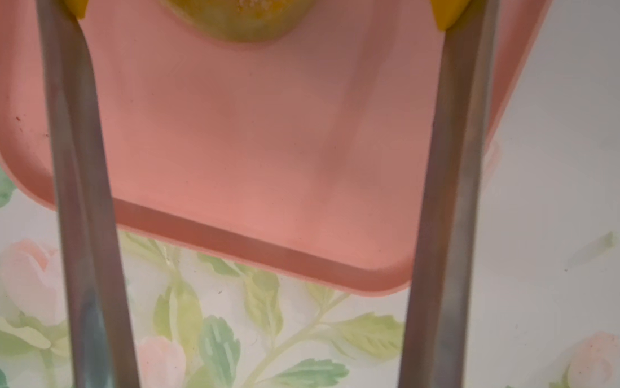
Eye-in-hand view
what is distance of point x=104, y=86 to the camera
From the lens, point x=104, y=86 is about 167 mm away.
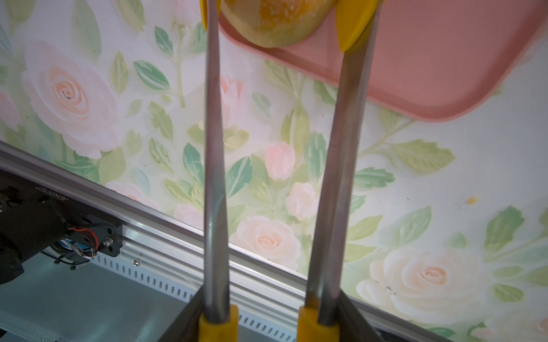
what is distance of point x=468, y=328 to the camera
From the lens, point x=468, y=328 is about 247 mm away.
